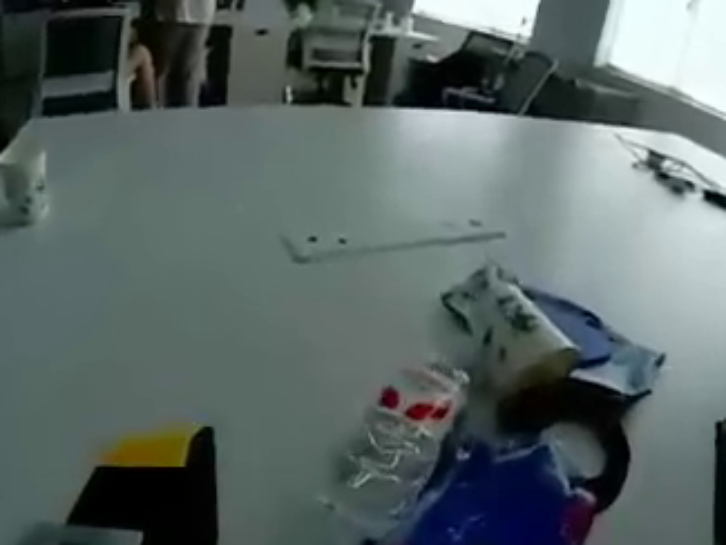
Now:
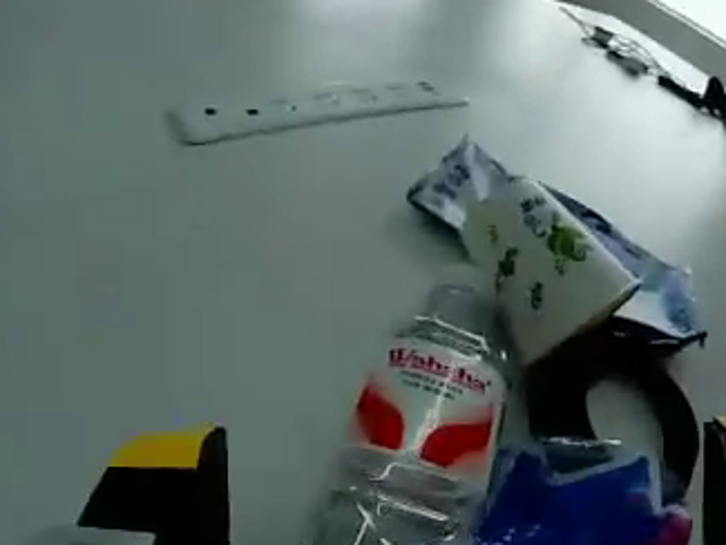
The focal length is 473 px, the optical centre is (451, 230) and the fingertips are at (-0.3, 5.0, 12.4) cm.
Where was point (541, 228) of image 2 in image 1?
[508, 314]
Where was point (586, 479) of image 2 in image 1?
[512, 459]
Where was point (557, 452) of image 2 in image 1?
[501, 446]
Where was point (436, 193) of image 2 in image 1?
[462, 298]
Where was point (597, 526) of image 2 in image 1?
[519, 492]
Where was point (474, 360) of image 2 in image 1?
[447, 379]
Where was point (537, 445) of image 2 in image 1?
[490, 441]
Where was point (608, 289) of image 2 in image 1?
[545, 348]
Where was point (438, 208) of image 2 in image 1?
[460, 307]
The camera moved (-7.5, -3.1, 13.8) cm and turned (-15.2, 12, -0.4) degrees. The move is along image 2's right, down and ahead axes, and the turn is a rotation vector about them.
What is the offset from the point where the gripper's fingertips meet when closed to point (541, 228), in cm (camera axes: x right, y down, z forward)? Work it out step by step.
Same point in image 1: (508, 314)
Lens distortion: small
Without the rotation = (508, 314) rotated by (15.2, -12, 0.4) degrees = (408, 187)
Shift in x = 408 - 541 = -133 px
Pixels from centre = 408 - 451 = -43 px
Depth = (focal length * move right - pixels from centre * move ahead) / shift = (473 * (-7.5) - (-43) * 13.8) / (-133) = (-3547.5 - (-593.4)) / (-133) = -2954.1 / (-133) = 22.2 cm
Right of the camera = (x - centre x) * depth / focal length = (541 - 451) * 22.2 / 473 = 4.2 cm
Down from the camera = (y - centre y) * depth / focal length = (228 - 230) * 22.2 / 473 = -0.1 cm
Offset = (right, down, depth) - fingertips = (4.2, -0.1, 22.2) - (-0.3, 5.0, 12.4) = (4.5, -5.1, 9.8) cm
If I closed now, would that point be between the fingertips? no
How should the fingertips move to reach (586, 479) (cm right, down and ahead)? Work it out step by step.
Same point in image 1: (512, 459)
Lens distortion: noticeable, but triangulation still works here
Without the rotation = (512, 459) rotated by (15.2, -12, 0.4) degrees = (410, 318)
Shift in x = 410 - 586 = -176 px
Pixels from centre = 410 - 451 = -41 px
Depth = (focal length * move right - pixels from centre * move ahead) / shift = (473 * (-7.5) - (-41) * 13.8) / (-176) = (-3547.5 - (-565.8)) / (-176) = -2981.7 / (-176) = 16.9 cm
Right of the camera: about 5.5 cm
Down from the camera: about 10.2 cm
Offset = (right, down, depth) - fingertips = (5.5, 10.2, 16.9) - (-0.3, 5.0, 12.4) = (5.8, 5.2, 4.5) cm
If I closed now, would that point be between the fingertips? no
